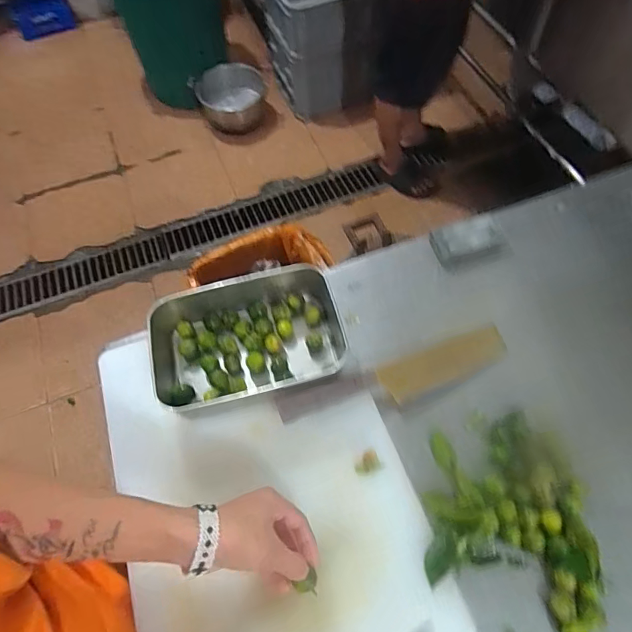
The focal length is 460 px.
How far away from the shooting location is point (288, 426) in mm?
528

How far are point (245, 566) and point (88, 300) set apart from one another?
4.801ft

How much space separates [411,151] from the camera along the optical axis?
1979 millimetres

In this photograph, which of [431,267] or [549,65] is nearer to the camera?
[431,267]

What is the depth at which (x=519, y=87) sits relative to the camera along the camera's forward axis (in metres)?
1.762

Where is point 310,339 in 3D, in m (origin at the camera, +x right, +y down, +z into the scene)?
(-0.007, 0.030, 0.579)

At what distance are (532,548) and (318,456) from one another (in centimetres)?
24.1

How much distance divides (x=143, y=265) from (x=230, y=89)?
0.832 m

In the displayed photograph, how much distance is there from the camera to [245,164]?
6.658 feet

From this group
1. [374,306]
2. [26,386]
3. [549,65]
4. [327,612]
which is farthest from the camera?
[549,65]

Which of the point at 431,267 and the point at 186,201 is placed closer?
the point at 431,267

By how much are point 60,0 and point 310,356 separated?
2.598 metres

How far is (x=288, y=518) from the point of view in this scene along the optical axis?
1.450ft

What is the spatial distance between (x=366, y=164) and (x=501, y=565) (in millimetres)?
1658

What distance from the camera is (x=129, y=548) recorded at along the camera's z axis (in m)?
0.365

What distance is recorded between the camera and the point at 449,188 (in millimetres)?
1782

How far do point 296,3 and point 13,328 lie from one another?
1.581 metres

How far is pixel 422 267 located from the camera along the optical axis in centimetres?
64.2

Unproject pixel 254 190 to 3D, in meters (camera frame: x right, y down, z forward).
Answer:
(-0.279, -0.572, 2.078)

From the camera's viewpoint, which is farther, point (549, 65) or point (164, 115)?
point (164, 115)

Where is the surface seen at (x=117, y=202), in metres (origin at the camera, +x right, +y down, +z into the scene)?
(-0.890, -0.511, 2.052)

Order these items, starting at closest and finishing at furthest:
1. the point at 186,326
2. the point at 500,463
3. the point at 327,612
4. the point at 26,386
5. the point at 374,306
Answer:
the point at 327,612 → the point at 500,463 → the point at 186,326 → the point at 374,306 → the point at 26,386

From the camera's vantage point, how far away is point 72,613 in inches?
15.49
